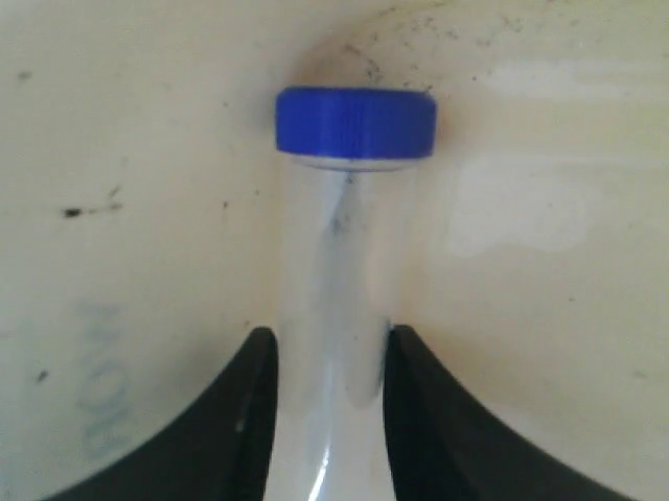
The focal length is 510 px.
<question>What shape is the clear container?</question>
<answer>It is a long, narrow cylinder, like a tube.</answer>
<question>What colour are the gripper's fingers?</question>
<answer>Black</answer>
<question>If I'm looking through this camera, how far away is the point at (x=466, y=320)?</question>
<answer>121 millimeters</answer>
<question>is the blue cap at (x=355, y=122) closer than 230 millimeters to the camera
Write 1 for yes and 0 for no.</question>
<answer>1</answer>
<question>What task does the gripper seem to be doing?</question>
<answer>Gripping or picking up a capped tube</answer>
